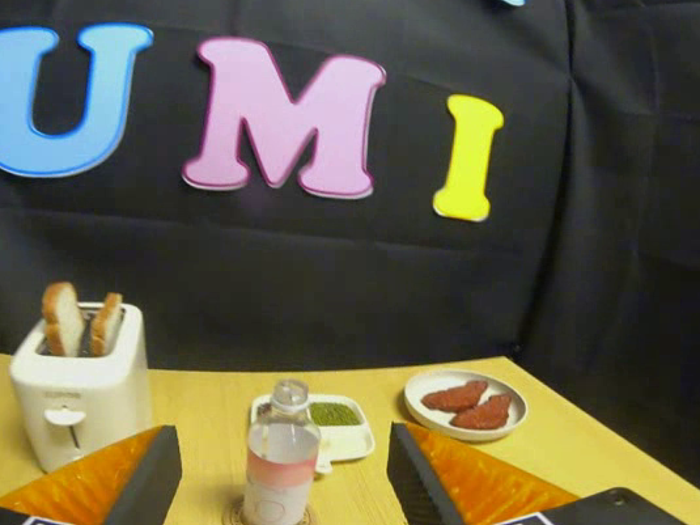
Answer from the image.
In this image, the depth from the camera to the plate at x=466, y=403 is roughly 595 mm.
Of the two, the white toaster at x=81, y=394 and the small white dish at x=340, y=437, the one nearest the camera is the white toaster.
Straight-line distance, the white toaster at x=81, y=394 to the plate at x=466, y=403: 513 mm.
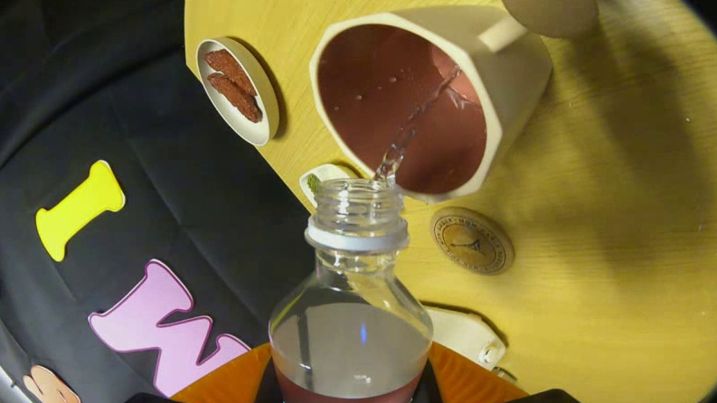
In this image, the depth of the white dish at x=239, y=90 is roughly 366 mm.
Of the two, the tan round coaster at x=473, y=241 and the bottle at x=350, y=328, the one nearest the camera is the bottle.
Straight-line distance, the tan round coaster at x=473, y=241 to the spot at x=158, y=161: 682 mm.
